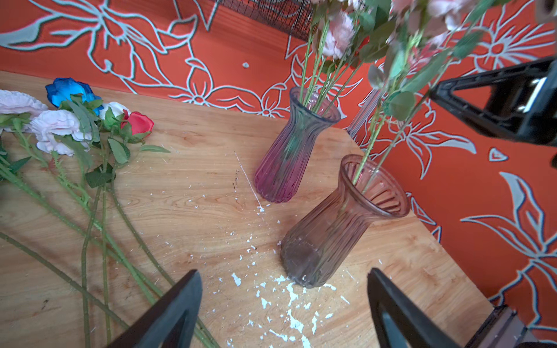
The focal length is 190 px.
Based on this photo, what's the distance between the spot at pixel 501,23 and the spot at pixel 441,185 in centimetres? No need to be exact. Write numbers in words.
forty-seven centimetres
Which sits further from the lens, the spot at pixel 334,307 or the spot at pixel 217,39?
the spot at pixel 217,39
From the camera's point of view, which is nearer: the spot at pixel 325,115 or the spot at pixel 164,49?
the spot at pixel 325,115
